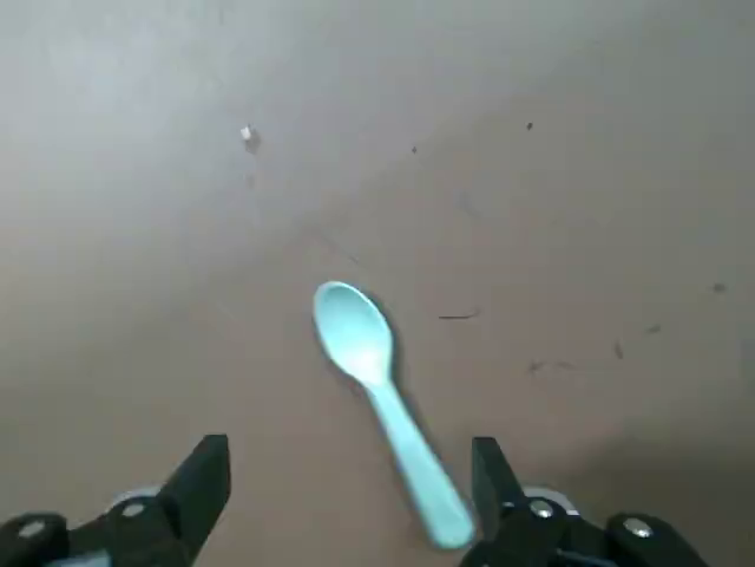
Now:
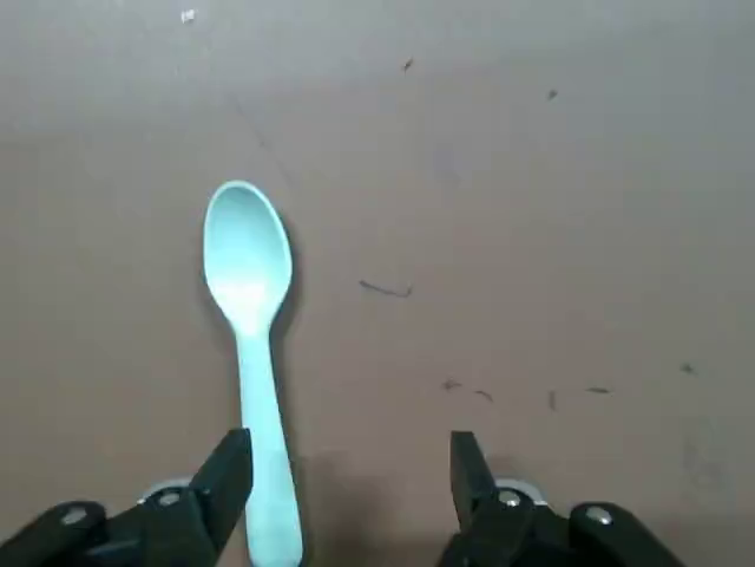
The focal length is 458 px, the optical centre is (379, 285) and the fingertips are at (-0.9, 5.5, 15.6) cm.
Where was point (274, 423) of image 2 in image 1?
[417, 439]
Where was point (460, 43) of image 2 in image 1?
[446, 117]
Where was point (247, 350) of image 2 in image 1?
[379, 397]
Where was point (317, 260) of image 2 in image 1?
[404, 313]
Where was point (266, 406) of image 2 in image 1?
[407, 431]
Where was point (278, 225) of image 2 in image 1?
[367, 300]
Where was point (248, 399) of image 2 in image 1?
[392, 430]
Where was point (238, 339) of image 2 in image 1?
[370, 391]
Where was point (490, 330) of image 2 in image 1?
[549, 315]
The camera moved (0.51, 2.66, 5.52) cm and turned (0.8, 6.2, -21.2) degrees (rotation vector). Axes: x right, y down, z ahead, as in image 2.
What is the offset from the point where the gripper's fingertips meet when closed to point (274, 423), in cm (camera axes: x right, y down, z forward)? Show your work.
Same point in image 1: (417, 439)
Lens distortion: small
Corrected for the turn = (417, 439) rotated by (-0.8, -6.2, 21.2) degrees = (309, 441)
Disparity in x = 309 - 274 = 35 px
Pixels from centre = 309 - 379 = -70 px
Depth = (focal length × move right - pixels from centre × move ahead) / disparity = (458 × 0.51 - (-70) × 5.52) / 35 = (233.58 - (-386.4)) / 35 = 619.98 / 35 = 17.7 cm
Right of the camera = (x - centre x) × depth / focal length = (274 - 379) × 17.7 / 458 = -4.1 cm
Down from the camera = (y - centre y) × depth / focal length = (423 - 285) × 17.7 / 458 = 5.3 cm
From the fingertips = (right, down, depth) - fingertips = (-4.1, 5.3, 17.7) - (-0.9, 5.5, 15.6) = (-3.2, -0.2, 2.1) cm
Between the fingers? no
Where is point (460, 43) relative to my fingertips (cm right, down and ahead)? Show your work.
Same point in image 1: (446, 117)
Lens distortion: small
Corrected for the turn = (446, 117) rotated by (-0.8, -6.2, 21.2) degrees = (451, 153)
Disparity in y = 153 - 43 = 110 px
Pixels from centre = 153 - 285 = -132 px
Depth = (focal length × move down - pixels from centre × move ahead) / disparity = (458 × 2.66 - (-132) × 5.52) / 110 = (1218.28 - (-728.64)) / 110 = 1946.92 / 110 = 17.7 cm
Right of the camera = (x - centre x) × depth / focal length = (460 - 379) × 17.7 / 458 = 3.1 cm
Down from the camera = (y - centre y) × depth / focal length = (43 - 285) × 17.7 / 458 = -9.4 cm
From the fingertips = (right, down, depth) - fingertips = (3.1, -9.4, 17.7) - (-0.9, 5.5, 15.6) = (4.0, -14.9, 2.1) cm
Between the fingers? no
